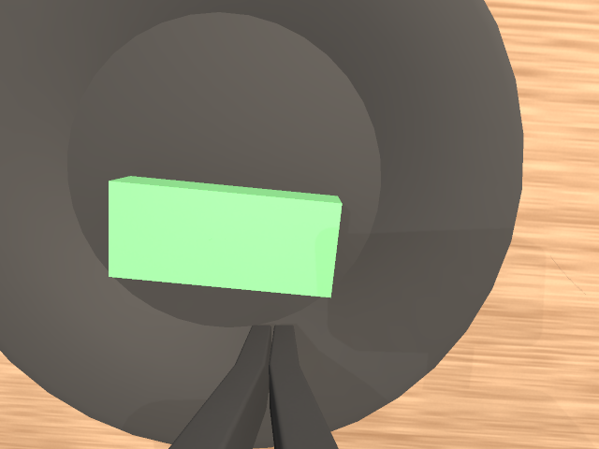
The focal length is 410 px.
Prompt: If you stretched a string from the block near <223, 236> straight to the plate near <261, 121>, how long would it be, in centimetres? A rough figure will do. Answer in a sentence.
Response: Taking depth into account, the block near <223, 236> and the plate near <261, 121> are 4 cm apart.

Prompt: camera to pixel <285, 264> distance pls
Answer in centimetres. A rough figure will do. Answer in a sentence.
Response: The camera's distance to pixel <285, 264> comes out to 13 cm.

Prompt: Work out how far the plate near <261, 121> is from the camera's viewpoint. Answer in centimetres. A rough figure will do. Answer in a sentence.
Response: The camera's distance to the plate near <261, 121> comes out to 13 cm.

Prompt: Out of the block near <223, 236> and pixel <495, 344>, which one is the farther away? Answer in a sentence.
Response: Between the block near <223, 236> and pixel <495, 344>, the greater distance from the camera belongs to pixel <495, 344>.

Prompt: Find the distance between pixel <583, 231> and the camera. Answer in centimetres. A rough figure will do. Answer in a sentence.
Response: By my estimate, pixel <583, 231> is 14 cm from the camera.

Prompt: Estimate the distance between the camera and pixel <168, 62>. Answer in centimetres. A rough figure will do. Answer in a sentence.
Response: Measured from the camera, pixel <168, 62> is 13 cm away.

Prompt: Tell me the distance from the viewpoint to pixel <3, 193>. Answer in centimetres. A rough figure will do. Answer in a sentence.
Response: Measured from the camera, pixel <3, 193> is 13 cm away.

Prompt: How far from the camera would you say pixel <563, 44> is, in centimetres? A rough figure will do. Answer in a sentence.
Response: The camera's distance to pixel <563, 44> comes out to 13 cm.

